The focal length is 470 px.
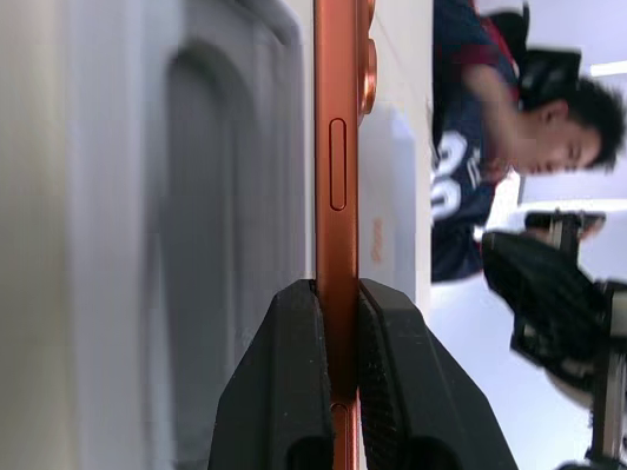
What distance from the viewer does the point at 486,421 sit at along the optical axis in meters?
0.062

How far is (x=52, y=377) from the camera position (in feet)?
0.310

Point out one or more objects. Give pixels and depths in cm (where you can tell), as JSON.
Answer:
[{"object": "person", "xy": [480, 146]}, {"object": "white box", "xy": [233, 146], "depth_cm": 16.5}]

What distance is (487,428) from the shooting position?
6.1 cm

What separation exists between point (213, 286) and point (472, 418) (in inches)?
4.04

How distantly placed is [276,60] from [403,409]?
16.9 cm

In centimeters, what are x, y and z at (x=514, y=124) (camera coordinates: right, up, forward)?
(41.0, 22.7, 97.4)

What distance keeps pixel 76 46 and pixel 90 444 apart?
9.1cm

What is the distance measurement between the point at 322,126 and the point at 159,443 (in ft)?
0.299

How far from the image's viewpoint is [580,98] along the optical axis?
979mm

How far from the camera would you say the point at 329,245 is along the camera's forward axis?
0.285ft

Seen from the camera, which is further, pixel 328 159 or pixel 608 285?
pixel 608 285

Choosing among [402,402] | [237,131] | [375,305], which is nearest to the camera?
[402,402]

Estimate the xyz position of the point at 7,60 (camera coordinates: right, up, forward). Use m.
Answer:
(-0.060, 0.034, 0.088)

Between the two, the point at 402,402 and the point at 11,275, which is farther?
the point at 11,275

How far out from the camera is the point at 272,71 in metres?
0.193

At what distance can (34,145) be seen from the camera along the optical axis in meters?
0.093

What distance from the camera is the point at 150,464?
4.51 inches
